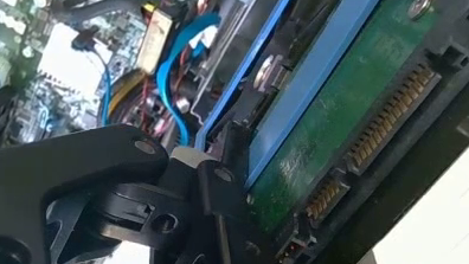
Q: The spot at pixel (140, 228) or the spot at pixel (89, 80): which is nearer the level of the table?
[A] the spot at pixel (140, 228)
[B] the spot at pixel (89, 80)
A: B
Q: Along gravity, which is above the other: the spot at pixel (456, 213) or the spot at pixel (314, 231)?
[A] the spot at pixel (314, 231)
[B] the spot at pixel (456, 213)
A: A
